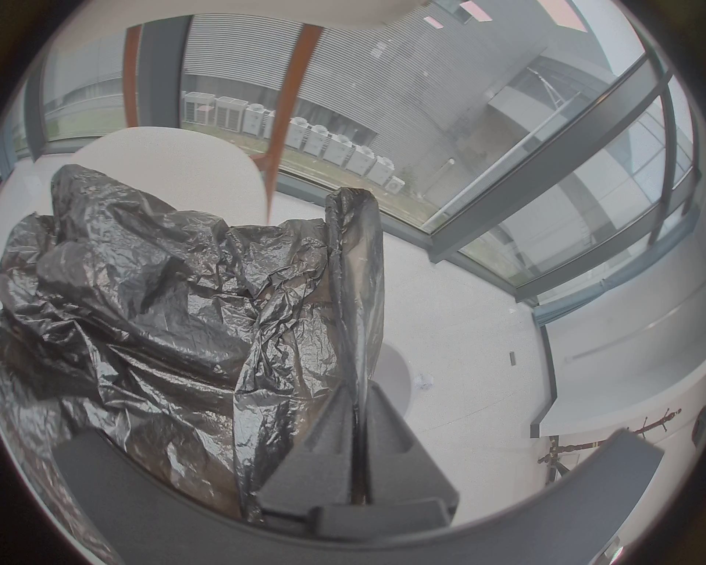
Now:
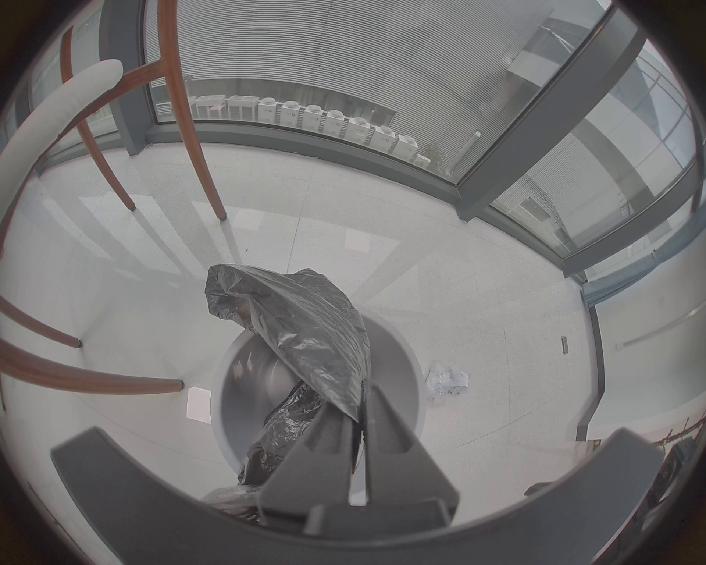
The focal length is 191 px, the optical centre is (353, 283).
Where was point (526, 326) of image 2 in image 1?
[478, 343]
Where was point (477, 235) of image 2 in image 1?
[442, 274]
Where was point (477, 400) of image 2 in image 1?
[441, 396]
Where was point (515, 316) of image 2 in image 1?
[469, 336]
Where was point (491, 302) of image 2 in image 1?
[451, 326]
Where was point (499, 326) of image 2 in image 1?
[456, 344]
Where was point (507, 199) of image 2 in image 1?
[469, 244]
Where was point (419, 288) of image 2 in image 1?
[401, 318]
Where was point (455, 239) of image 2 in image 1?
[426, 279]
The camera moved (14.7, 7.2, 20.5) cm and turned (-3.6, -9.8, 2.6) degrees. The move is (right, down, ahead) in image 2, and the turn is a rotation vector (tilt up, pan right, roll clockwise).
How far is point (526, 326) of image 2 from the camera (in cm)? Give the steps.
Match in image 1: (478, 343)
Lens distortion: too large to triangulate
Estimated depth ≈ 68.4 cm
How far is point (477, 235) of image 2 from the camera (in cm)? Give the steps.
Match in image 1: (442, 274)
Lens distortion: too large to triangulate
Estimated depth ≈ 77.8 cm
